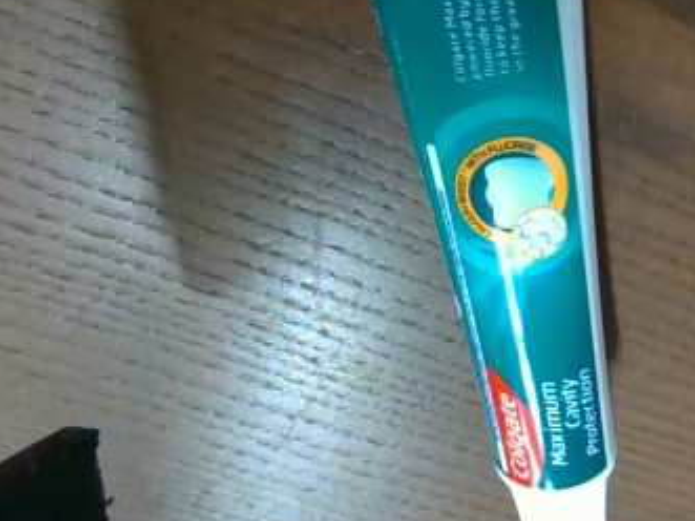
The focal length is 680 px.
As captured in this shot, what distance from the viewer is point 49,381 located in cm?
13.7

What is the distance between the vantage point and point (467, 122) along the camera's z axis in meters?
0.086

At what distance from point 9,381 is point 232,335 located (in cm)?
4.5

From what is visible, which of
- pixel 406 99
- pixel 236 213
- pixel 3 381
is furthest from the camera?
pixel 3 381

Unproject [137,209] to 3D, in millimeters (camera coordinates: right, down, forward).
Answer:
(-34, -9, 115)

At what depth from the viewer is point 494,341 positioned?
102mm

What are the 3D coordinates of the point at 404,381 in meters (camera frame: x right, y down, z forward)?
(0.011, 0.023, 0.133)

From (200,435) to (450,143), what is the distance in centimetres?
8.6

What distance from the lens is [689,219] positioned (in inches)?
4.38

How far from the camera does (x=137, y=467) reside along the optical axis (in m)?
0.149

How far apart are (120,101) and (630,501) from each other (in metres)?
0.133

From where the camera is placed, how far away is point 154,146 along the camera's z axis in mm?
109

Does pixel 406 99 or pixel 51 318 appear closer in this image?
pixel 406 99

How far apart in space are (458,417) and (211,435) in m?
0.050

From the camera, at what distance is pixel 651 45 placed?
0.095 meters

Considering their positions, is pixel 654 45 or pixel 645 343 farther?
pixel 645 343

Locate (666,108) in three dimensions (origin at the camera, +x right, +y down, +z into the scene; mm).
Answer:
(50, -24, 101)

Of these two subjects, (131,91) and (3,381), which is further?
(3,381)

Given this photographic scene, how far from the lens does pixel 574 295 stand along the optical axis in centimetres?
9.7

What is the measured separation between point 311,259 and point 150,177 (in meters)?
0.030

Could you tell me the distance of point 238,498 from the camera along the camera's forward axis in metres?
0.154

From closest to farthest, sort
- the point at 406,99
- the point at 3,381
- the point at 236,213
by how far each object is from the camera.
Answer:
the point at 406,99 → the point at 236,213 → the point at 3,381
